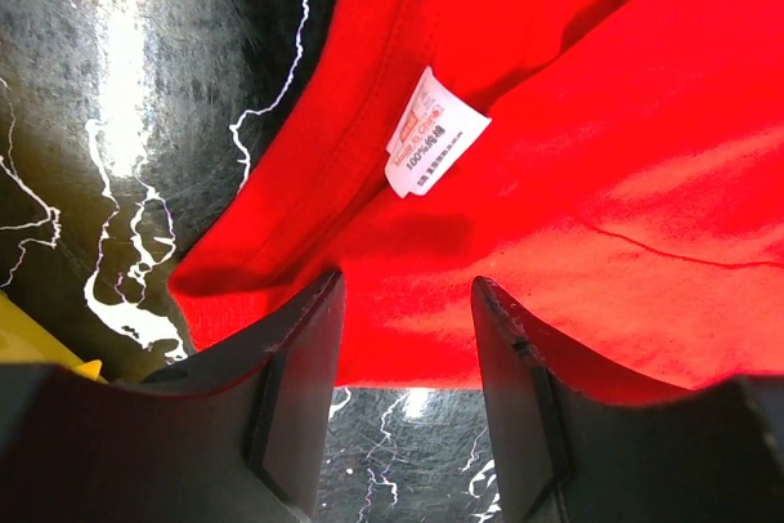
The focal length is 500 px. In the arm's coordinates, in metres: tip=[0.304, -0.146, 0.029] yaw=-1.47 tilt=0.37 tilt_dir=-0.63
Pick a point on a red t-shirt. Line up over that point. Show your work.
Red t-shirt: pixel (639, 49)
Going straight down, the gripper lands at: (400, 271)
Error right in the image ≈ 0.066 m
Error up in the image ≈ 0.065 m
Image right, in the arm's axes = (cos(yaw), sin(yaw)) = (cos(-1.47), sin(-1.47)) = (0.101, -0.995)
Image up, in the arm's axes = (-sin(yaw), cos(yaw)) = (0.995, 0.101)
Move = error right * image right + error up * image up = 0.066 * (0.101, -0.995) + 0.065 * (0.995, 0.101) = (0.071, -0.059) m
Target = tip + move = (0.304, -0.146) + (0.071, -0.059) = (0.375, -0.205) m
Length of the move = sqrt(0.071^2 + (-0.059)^2) = 0.092 m
Lined up before the move (within 0.02 m)? 0.092 >= 0.02, so no
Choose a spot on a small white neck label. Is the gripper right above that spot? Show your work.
Small white neck label: pixel (439, 126)
Going straight down, the gripper lands at: (400, 271)
Error right in the image ≈ 0.008 m
Error up in the image ≈ 0.050 m
Image right, in the arm's axes = (cos(yaw), sin(yaw)) = (cos(-1.47), sin(-1.47)) = (0.101, -0.995)
Image up, in the arm's axes = (-sin(yaw), cos(yaw)) = (0.995, 0.101)
Move = error right * image right + error up * image up = 0.008 * (0.101, -0.995) + 0.050 * (0.995, 0.101) = (0.051, -0.003) m
Target = tip + move = (0.304, -0.146) + (0.051, -0.003) = (0.355, -0.149) m
Length of the move = sqrt(0.051^2 + (-0.003)^2) = 0.051 m
Lined up (within 0.02 m)? 0.051 >= 0.02, so no
